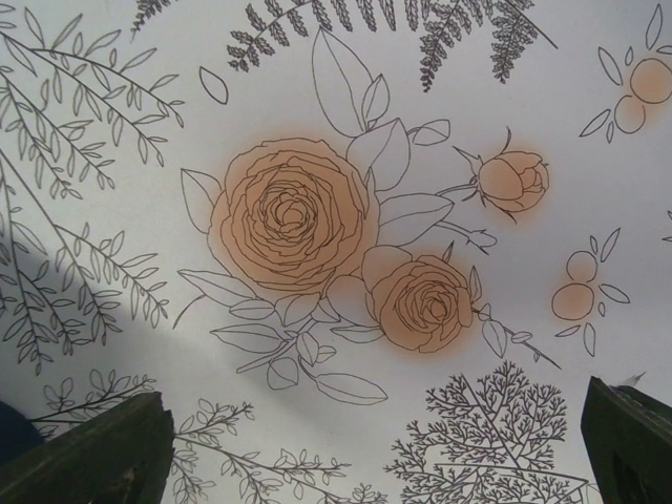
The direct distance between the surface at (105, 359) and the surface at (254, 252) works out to 4.7 centimeters.
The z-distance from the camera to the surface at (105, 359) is 11.9 centimeters.
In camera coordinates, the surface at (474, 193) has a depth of 11.4 centimeters.
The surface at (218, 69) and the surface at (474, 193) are 6.8 centimeters apart.
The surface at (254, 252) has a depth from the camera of 11.5 centimeters.
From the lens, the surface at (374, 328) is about 12.0 centimeters away.
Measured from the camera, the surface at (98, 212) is 11.2 centimeters away.
